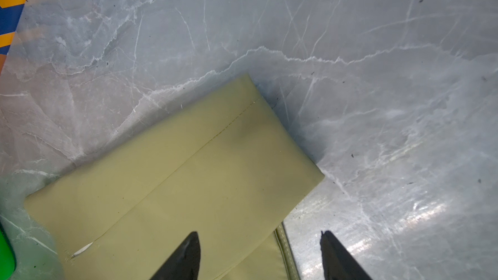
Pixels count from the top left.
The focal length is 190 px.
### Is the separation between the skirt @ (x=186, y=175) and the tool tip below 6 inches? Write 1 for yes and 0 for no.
1

